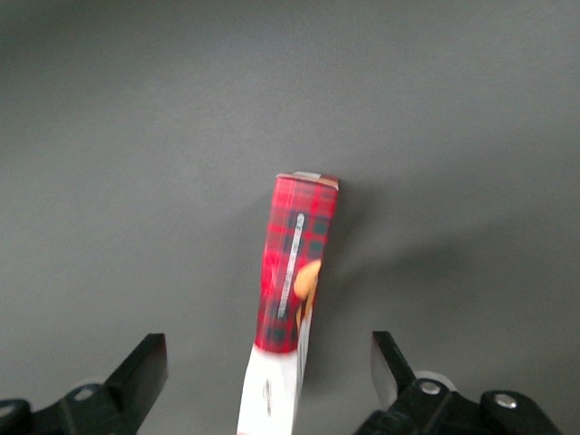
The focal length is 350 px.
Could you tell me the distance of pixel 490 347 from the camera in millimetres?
331

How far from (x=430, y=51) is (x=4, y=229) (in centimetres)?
44.4

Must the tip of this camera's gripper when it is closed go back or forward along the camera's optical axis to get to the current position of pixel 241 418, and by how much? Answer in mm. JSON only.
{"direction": "forward", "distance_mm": 88}

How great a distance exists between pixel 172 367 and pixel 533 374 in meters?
0.355

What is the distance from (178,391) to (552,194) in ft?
1.336

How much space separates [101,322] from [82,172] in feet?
0.506

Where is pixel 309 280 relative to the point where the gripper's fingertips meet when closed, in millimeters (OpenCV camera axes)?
(23, -14, 67)

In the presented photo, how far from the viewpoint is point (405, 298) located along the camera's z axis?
33.1cm

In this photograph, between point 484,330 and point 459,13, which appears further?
point 484,330

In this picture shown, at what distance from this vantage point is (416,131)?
30.8 cm

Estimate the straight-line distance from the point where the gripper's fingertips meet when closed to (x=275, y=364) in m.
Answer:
0.087

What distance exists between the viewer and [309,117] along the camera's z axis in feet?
1.033

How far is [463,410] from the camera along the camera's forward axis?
0.100 m

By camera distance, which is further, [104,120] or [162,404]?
[162,404]

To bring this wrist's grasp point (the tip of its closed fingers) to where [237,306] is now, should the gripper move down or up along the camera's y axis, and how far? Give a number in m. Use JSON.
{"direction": "down", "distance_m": 0.031}

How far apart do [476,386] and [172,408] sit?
1.016ft

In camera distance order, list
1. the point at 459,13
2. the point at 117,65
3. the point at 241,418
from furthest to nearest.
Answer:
the point at 117,65 → the point at 459,13 → the point at 241,418

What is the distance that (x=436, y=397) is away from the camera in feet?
0.322

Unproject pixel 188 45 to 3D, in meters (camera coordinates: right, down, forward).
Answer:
(-0.094, -0.159, 0.316)

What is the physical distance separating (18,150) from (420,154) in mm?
385

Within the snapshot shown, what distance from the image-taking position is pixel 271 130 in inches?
12.59

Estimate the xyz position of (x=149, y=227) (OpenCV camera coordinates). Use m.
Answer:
(-0.140, 0.006, 0.344)

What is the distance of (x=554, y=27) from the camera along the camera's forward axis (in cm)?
28.7

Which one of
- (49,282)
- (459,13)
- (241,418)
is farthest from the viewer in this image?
(49,282)

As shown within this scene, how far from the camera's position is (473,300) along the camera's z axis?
1.069 ft

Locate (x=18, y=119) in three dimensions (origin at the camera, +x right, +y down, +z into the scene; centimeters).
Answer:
(-26.6, -10.0, 34.0)

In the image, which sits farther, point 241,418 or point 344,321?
point 344,321
